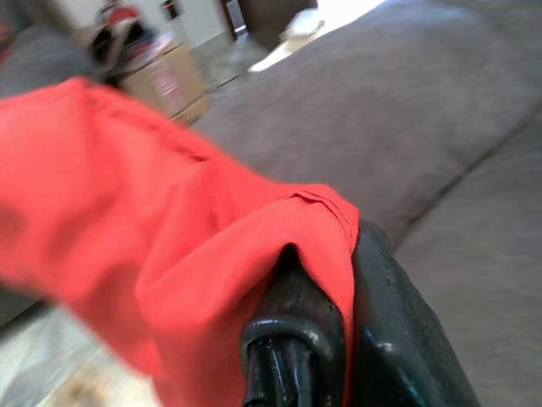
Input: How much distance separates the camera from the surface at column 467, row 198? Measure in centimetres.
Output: Depth: 37.9 cm.
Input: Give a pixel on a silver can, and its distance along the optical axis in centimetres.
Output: I don't see any silver can in this image.
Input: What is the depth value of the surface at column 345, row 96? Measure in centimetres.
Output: The surface at column 345, row 96 sits about 36.4 cm away.
